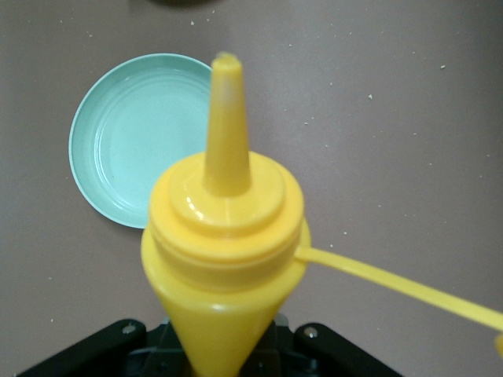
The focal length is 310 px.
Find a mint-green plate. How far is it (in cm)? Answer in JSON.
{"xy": [140, 119], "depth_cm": 35.6}
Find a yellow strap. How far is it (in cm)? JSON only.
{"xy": [411, 290], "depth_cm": 29.5}
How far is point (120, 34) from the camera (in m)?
0.38
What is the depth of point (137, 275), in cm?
33.3
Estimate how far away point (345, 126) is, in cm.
33.7
